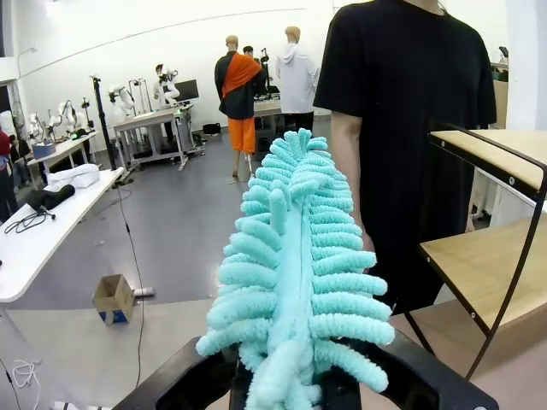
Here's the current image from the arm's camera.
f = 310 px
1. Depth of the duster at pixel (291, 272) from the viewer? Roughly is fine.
10 cm
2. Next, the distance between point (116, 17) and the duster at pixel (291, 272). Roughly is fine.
657 cm
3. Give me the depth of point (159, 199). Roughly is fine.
346 cm
